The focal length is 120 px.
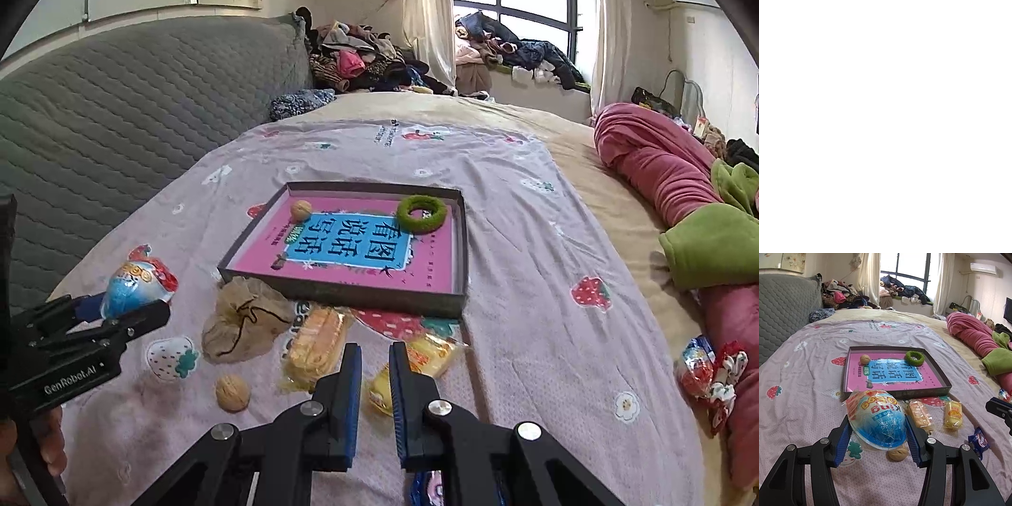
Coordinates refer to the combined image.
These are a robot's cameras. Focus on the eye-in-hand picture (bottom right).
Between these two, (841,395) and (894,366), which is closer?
(841,395)

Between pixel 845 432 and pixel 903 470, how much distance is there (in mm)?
153

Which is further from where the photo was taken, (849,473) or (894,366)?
(894,366)

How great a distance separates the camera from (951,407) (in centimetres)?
25.5

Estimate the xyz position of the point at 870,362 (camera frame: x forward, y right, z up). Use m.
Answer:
(0.411, -0.050, 0.060)

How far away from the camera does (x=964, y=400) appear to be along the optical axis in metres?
0.312

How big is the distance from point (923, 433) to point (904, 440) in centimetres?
1.7

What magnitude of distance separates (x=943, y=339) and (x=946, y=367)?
42.4 centimetres

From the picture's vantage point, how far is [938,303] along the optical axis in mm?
2275

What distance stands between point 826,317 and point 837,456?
4.158ft

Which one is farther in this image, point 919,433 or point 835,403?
point 835,403

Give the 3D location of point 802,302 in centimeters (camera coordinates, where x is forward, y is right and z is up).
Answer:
(73.2, -74.2, 72.2)

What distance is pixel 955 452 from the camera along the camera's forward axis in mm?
63

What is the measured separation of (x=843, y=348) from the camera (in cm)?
46.0

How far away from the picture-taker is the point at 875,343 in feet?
1.623

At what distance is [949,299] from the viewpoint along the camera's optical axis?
2320mm

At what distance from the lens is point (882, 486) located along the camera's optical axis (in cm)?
13.7
